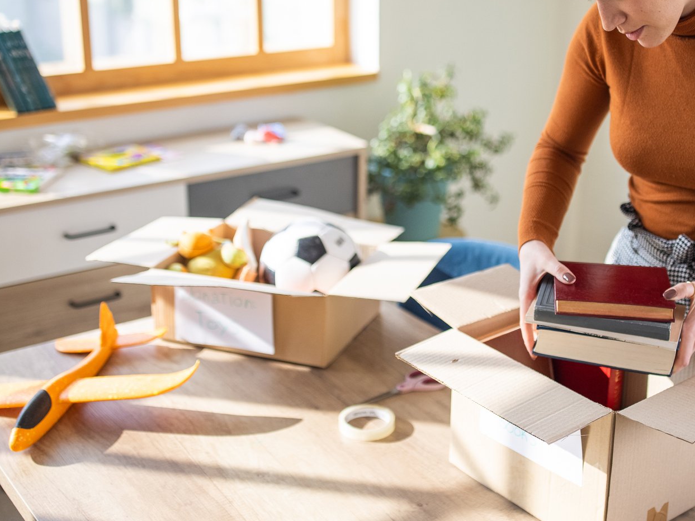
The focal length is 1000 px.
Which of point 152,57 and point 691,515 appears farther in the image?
point 152,57

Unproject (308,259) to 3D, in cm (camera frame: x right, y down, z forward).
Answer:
(-7, 0, 174)

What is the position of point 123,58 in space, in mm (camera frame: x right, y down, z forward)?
(-744, -672, 3356)

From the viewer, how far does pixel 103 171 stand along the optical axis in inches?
114

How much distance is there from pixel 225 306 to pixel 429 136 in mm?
1725

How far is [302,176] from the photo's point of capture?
3113 millimetres

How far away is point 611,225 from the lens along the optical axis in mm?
4062

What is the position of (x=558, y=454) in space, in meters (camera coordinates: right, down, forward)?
(0.28, 0.26, 1.31)

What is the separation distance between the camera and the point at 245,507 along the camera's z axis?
1.41 metres

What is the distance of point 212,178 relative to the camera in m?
2.92

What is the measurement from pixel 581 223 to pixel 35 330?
2.40 metres

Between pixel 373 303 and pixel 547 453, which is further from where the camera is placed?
pixel 373 303

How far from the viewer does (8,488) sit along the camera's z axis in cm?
149

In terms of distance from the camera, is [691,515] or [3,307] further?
[3,307]

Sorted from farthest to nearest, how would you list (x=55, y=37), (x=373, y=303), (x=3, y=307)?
(x=55, y=37) → (x=3, y=307) → (x=373, y=303)

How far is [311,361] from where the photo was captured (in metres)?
1.77

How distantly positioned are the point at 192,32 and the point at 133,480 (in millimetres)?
2475

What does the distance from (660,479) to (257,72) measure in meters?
2.55

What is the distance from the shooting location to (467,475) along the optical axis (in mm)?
1471

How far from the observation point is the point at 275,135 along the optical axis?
10.5ft

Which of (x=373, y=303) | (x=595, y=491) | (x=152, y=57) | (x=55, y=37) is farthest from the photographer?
(x=55, y=37)

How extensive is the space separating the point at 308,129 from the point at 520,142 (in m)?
1.12

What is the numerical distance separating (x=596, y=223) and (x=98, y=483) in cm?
306
